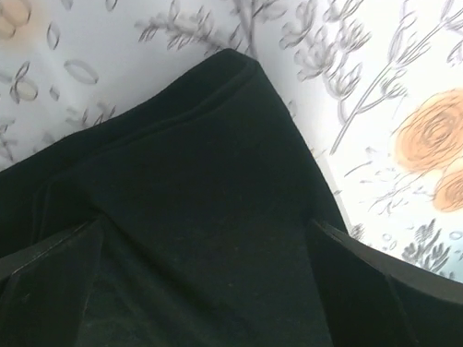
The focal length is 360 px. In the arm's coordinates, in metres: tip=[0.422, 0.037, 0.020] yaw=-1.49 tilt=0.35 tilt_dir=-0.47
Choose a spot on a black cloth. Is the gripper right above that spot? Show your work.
Black cloth: at (202, 184)
Spot straight below the gripper: (199, 223)
Offset right in the picture ≈ 0.002 m
Offset up in the picture ≈ 0.020 m
Picture right, in the arm's axes = (cos(yaw), sin(yaw)) = (cos(-1.49), sin(-1.49)) = (0.081, -0.997)
Picture up, in the arm's axes = (-sin(yaw), cos(yaw)) = (0.997, 0.081)
Move = offset right * picture right + offset up * picture up = 0.002 * (0.081, -0.997) + 0.020 * (0.997, 0.081) = (0.020, 0.000) m
Target = tip + move = (0.422, 0.037) + (0.020, 0.000) = (0.442, 0.037) m
Distance to move = sqrt(0.020^2 + 0.000^2) = 0.02000 m
Lined up (within 0.02 m)? 0.02000 >= 0.02, so no
